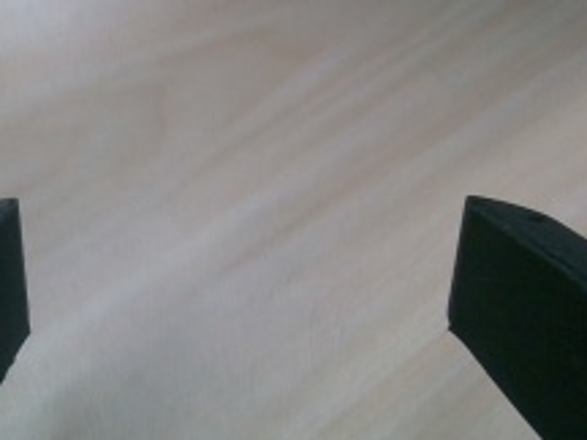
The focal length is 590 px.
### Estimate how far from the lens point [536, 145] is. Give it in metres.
Approximately 0.212 metres.

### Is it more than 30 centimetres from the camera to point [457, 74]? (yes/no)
no

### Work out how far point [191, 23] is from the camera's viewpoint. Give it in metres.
It's about 0.202 metres away.

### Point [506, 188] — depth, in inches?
7.9 inches.

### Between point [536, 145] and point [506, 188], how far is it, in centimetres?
It's about 2.4 centimetres.

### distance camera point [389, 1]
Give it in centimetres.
About 23.1 centimetres from the camera.

